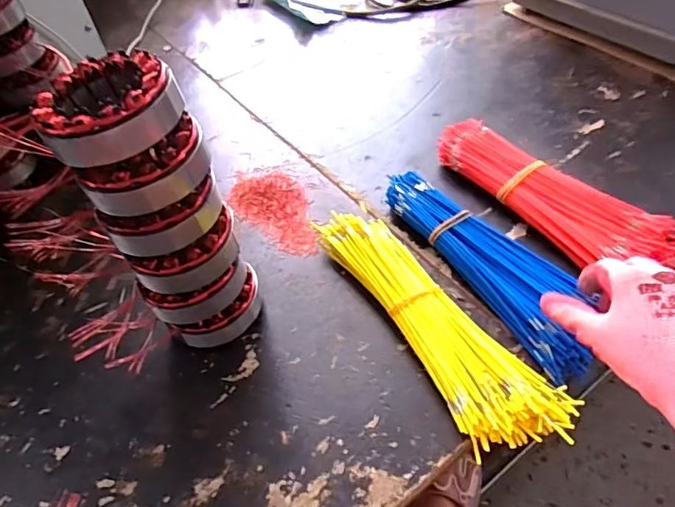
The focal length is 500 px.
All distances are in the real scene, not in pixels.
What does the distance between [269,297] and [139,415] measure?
5.93 inches

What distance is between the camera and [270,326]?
460mm

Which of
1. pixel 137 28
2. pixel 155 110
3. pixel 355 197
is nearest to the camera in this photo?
pixel 155 110

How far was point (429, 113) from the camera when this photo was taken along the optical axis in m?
0.64

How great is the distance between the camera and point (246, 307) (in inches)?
17.24

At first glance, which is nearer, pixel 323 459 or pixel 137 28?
pixel 323 459

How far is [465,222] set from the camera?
1.577ft

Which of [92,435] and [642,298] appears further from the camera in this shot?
[92,435]

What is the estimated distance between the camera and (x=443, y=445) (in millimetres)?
374

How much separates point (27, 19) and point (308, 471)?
1.875 feet

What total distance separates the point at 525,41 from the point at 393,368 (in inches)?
22.29

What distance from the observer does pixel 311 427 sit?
15.52 inches

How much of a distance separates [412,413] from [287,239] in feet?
0.73

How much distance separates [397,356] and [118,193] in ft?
0.83

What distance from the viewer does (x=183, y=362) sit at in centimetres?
44.1

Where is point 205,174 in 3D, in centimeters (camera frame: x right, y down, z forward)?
(-9.2, -5.5, 34.9)

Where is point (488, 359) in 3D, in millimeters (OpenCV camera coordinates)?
(117, 82, 387)

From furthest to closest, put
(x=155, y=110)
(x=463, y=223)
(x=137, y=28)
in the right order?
(x=137, y=28), (x=463, y=223), (x=155, y=110)

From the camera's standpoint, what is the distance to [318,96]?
68.6cm

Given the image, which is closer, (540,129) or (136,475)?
(136,475)

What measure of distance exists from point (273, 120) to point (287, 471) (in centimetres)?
43.9

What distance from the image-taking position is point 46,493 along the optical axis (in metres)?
0.38

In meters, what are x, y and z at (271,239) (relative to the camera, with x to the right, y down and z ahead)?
(-0.070, -0.015, 0.530)
